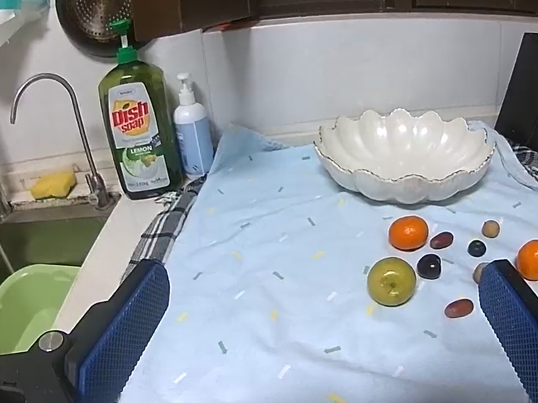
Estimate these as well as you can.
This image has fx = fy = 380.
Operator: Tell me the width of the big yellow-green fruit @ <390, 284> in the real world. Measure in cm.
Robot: 4.7 cm.
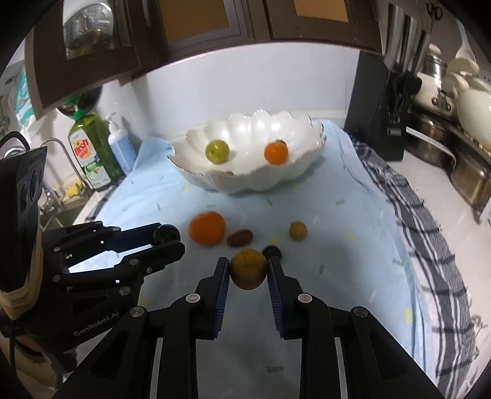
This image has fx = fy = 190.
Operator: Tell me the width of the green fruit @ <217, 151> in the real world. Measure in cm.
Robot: 4.7 cm.
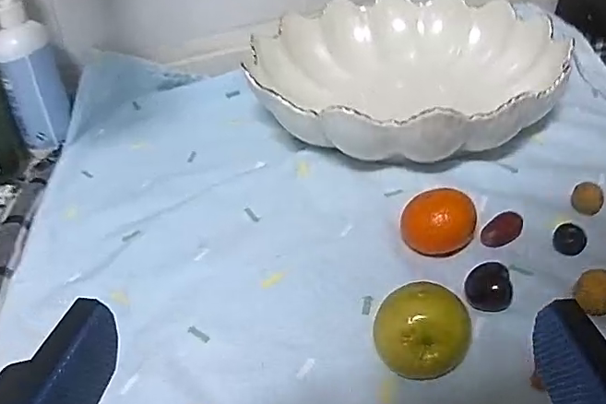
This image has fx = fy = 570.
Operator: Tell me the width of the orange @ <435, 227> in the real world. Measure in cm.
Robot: 4.6 cm.
